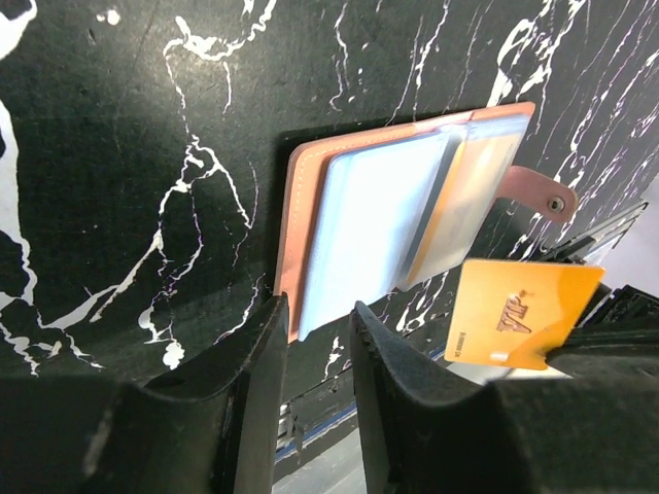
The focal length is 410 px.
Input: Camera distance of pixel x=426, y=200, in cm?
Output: 19.1
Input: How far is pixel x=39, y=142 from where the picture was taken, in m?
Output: 0.088
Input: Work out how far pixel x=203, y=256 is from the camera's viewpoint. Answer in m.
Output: 0.137
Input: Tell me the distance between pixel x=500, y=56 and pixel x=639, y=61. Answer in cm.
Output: 18.1
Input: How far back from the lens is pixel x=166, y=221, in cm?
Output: 12.0
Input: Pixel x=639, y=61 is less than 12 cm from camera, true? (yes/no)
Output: No.
